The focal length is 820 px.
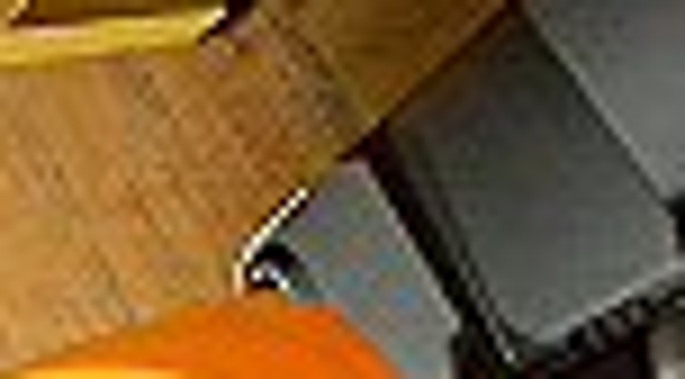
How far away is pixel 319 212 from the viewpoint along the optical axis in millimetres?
750

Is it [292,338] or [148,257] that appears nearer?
[292,338]

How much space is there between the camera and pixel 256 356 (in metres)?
0.12

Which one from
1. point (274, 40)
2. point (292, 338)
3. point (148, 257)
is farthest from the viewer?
point (148, 257)

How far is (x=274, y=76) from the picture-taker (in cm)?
108.4

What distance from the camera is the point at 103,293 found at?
1.46 metres

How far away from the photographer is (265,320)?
14.7 cm

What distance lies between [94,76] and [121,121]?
8.8 centimetres

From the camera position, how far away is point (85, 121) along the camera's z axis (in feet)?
4.46

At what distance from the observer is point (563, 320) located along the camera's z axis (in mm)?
635

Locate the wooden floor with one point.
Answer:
[112, 166]

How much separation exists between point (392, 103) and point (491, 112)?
33.1cm

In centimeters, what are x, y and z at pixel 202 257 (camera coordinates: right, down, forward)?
(-21.9, 10.6, 126.7)

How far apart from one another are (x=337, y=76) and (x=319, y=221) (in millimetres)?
318

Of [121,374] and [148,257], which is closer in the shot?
[121,374]

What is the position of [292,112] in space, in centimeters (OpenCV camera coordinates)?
(-6.6, -10.1, 108.1)

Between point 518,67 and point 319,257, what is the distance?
0.25m

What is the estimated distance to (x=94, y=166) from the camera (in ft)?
4.51
